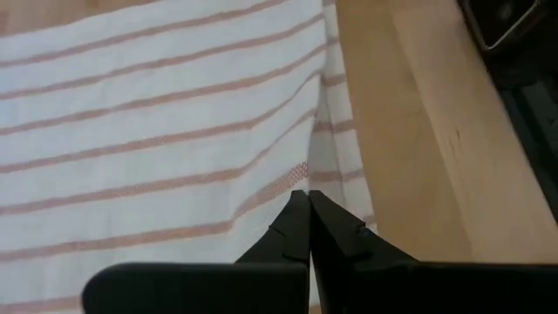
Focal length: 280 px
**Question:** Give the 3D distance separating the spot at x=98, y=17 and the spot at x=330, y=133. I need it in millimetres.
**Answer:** About 227 mm

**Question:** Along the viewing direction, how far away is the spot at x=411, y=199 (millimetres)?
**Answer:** About 160 mm

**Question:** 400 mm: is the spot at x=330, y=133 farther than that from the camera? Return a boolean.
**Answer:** False

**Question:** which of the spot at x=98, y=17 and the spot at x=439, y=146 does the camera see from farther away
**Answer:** The spot at x=98, y=17

